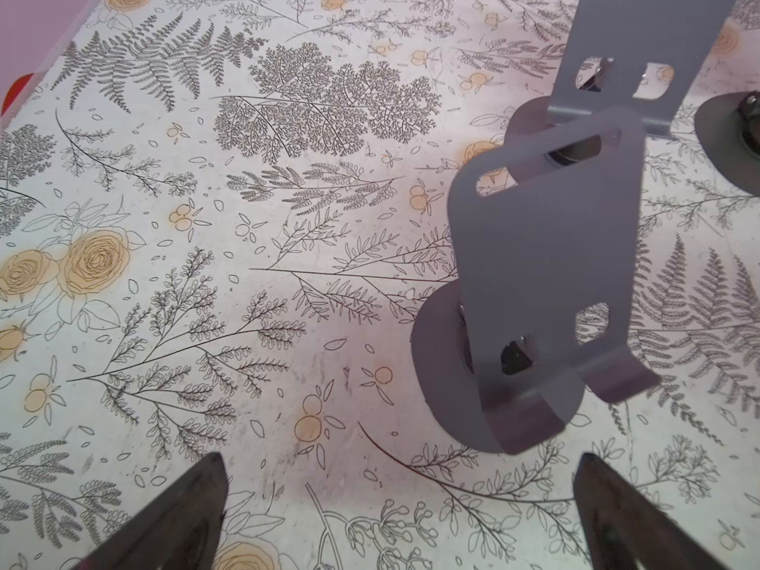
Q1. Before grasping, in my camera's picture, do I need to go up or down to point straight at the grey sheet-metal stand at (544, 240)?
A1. Up.

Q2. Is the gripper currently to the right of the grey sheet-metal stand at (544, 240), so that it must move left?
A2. No.

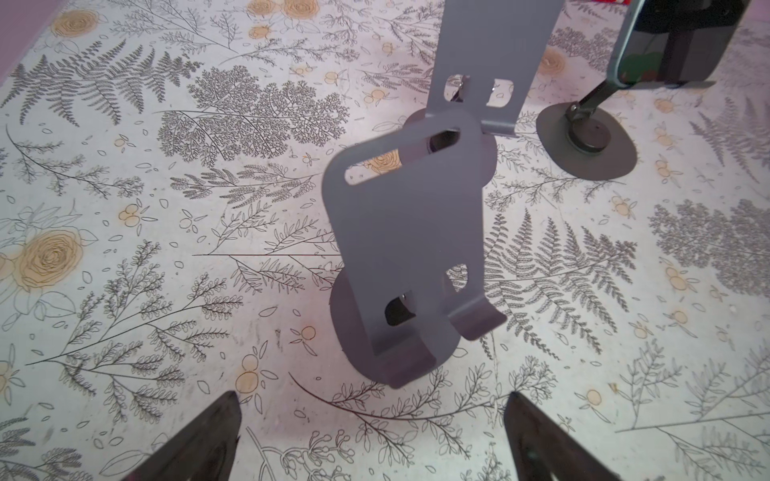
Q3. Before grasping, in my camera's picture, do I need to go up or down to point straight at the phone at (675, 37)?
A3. Up.

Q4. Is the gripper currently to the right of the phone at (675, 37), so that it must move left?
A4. No.

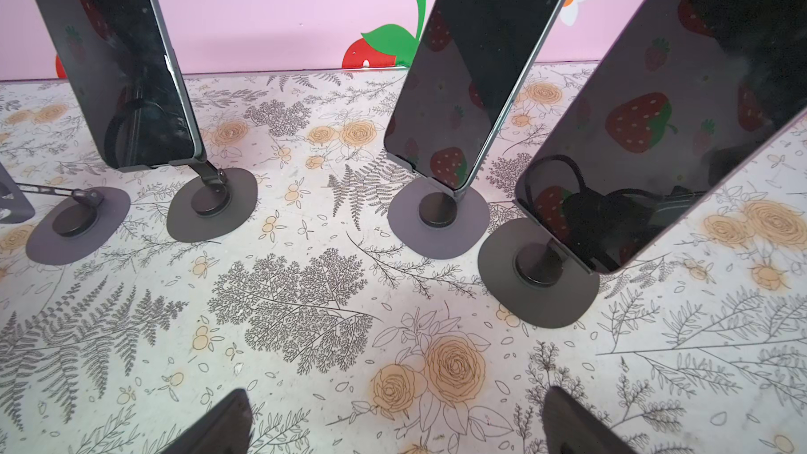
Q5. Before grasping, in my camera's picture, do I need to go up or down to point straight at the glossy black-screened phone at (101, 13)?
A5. Up.

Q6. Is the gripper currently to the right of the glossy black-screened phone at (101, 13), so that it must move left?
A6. Yes.

